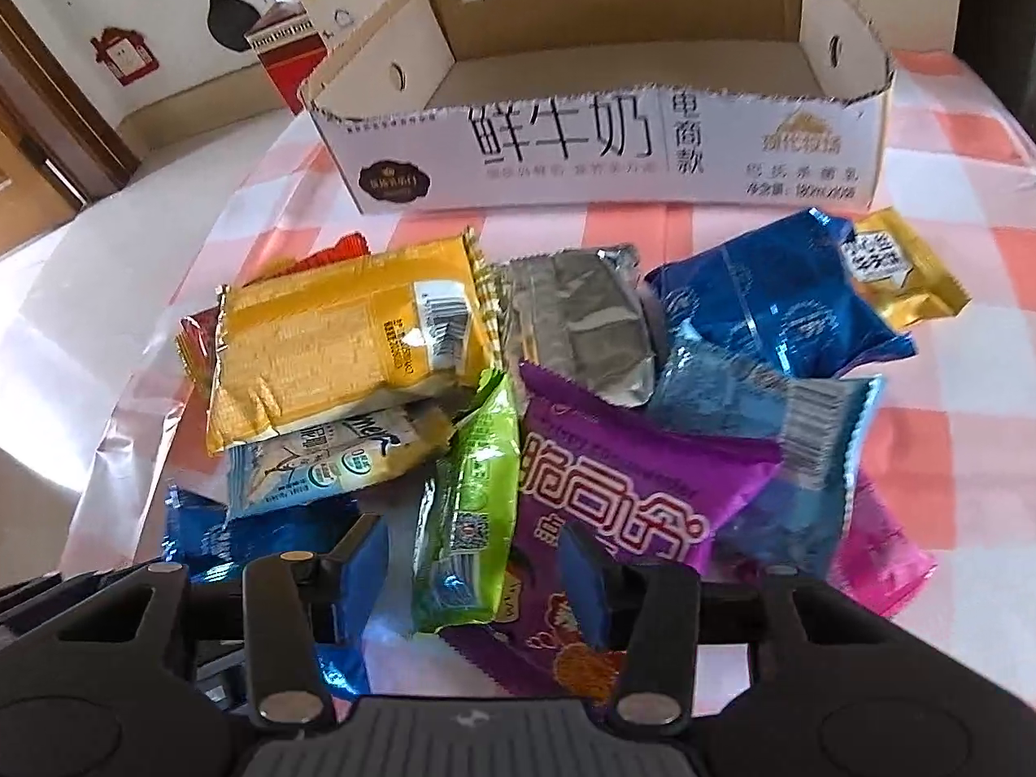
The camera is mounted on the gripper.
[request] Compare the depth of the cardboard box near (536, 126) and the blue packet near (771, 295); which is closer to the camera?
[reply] The blue packet
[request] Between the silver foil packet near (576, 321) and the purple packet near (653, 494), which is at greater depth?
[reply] The silver foil packet
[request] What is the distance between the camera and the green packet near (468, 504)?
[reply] 17.7 cm
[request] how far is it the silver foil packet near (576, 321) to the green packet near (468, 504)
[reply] 8.8 cm
